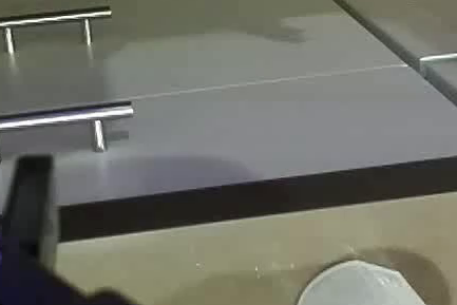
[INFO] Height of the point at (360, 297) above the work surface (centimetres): 3.2
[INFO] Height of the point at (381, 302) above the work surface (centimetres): 4.0
